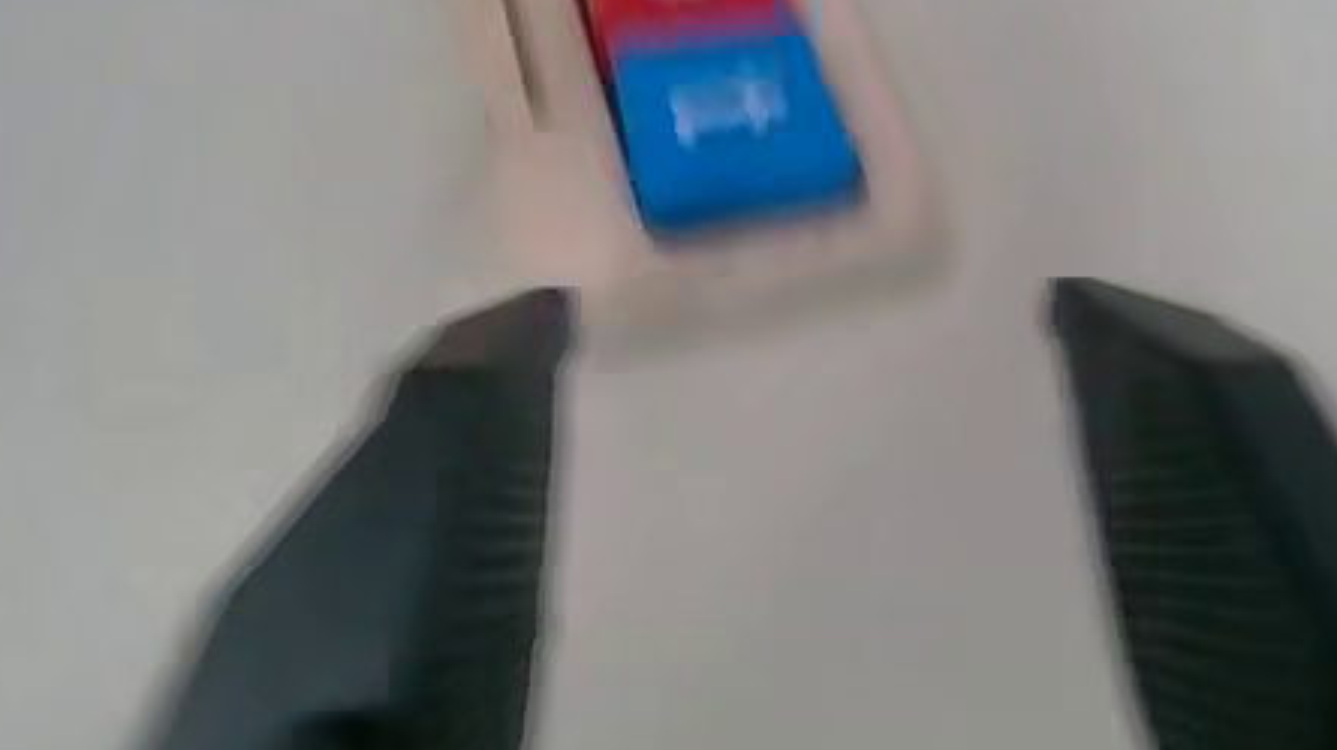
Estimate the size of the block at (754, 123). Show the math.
Real size ≈ 3.4 cm
Opposite edges: (628, 145), (836, 110)
Size in pixels = √((836 - 628)² + (145 - 110)²) = 211 px
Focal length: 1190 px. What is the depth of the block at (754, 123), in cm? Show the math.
Distance = focal length · real size / size in pixels = 1190 · 3.4 / 211 = 19.2 cm
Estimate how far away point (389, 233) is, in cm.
18.9
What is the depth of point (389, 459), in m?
0.072
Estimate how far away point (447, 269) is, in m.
0.185
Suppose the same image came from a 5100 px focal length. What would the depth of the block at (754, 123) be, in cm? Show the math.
Distance = focal length · real size / size in pixels = 5100 · 3.4 / 211 = 82.2 cm
